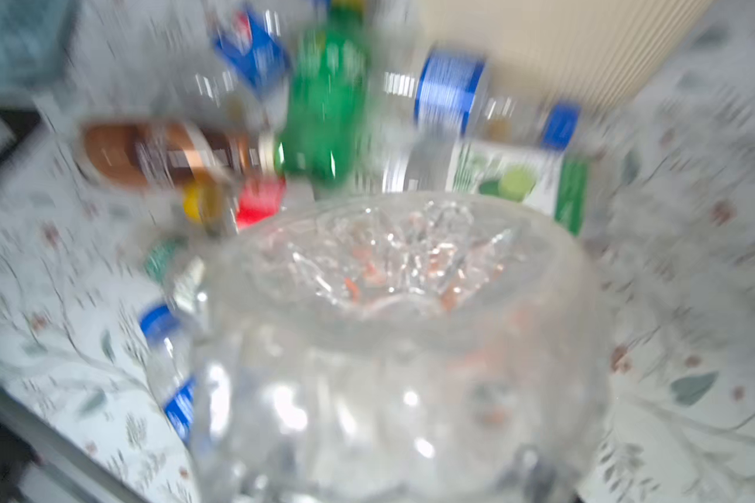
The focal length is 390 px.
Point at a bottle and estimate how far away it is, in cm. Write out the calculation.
Pixel: (168, 341)
Endpoints: (162, 304), (175, 431)
Span in the image = √((175 - 162)² + (431 - 304)²) = 128 px
Physical span ≈ 8.9 cm
Depth = focal length · physical span / span in the image = 390 · 8.9 / 128 = 27.1 cm
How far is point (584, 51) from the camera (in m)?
0.253
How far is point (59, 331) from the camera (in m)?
0.356
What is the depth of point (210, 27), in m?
0.399
